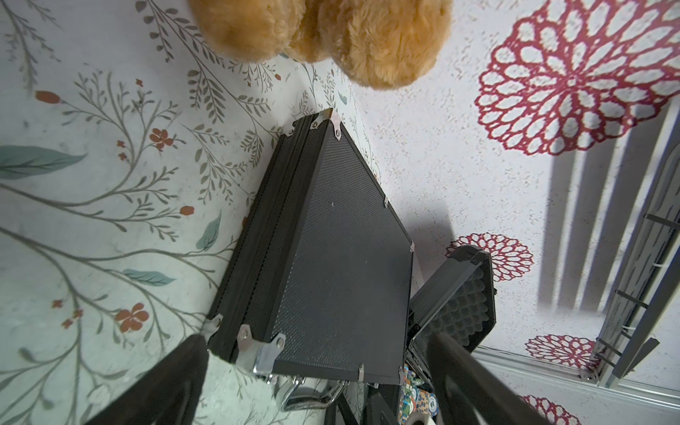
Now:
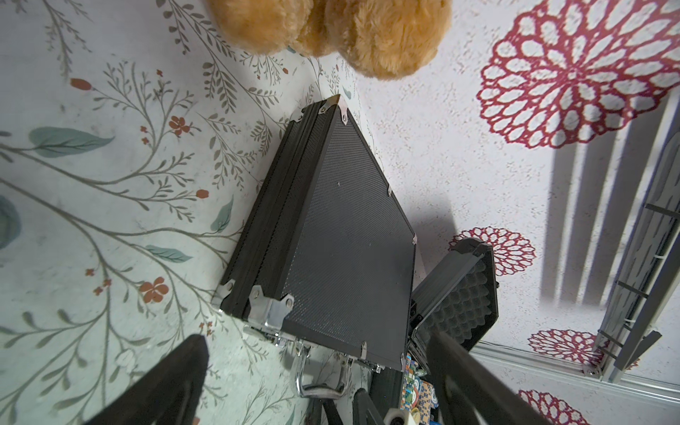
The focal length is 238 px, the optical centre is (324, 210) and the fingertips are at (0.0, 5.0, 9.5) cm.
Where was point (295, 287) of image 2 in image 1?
[286, 323]
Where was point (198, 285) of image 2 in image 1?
[182, 308]
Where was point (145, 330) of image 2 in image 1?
[121, 363]
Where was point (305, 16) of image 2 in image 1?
[296, 22]
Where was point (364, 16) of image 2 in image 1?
[359, 23]
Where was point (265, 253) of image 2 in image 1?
[254, 286]
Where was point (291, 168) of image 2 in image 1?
[282, 188]
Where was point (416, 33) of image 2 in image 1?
[413, 42]
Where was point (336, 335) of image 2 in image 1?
[332, 364]
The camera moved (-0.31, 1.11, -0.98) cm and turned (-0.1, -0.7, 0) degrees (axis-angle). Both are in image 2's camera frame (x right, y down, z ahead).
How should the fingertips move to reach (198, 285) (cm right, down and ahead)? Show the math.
Match in image 1: (182, 308)
Lens distortion: small
With the camera's turn undone = (182, 308) rotated by (0.1, 0.7, 0) degrees = (186, 307)
Shift in y = 307 - 285 = 22 px
Pixels from centre = 307 - 210 = 97 px
Depth = (focal length × move down - pixels from centre × move ahead) / shift = (238 × 1.11 - 97 × (-0.98)) / 22 = (264.18 - (-95.06)) / 22 = 359.24 / 22 = 16.3 cm
Right of the camera ≈ -8.6 cm
Down from the camera ≈ 4.8 cm
From the fingertips = (right, down, depth) - fingertips = (-8.6, 4.8, 16.3) - (0.0, 5.0, 9.5) = (-8.6, -0.2, 6.8) cm
Between the fingers? no
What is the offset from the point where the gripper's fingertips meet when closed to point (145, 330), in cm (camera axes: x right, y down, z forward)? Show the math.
Match in image 1: (121, 363)
Lens distortion: small
With the camera's turn undone = (121, 363) rotated by (0.1, 0.7, 0) degrees = (126, 361)
Shift in y = 361 - 330 = 31 px
Pixels from centre = 361 - 210 = 151 px
Depth = (focal length × move down - pixels from centre × move ahead) / shift = (238 × 1.11 - 151 × (-0.98)) / 31 = (264.18 - (-147.98)) / 31 = 412.16 / 31 = 13.3 cm
Right of the camera ≈ -10.0 cm
Down from the camera ≈ 6.3 cm
From the fingertips = (right, down, depth) - fingertips = (-10.0, 6.3, 13.3) - (0.0, 5.0, 9.5) = (-10.0, 1.3, 3.8) cm
Between the fingers? no
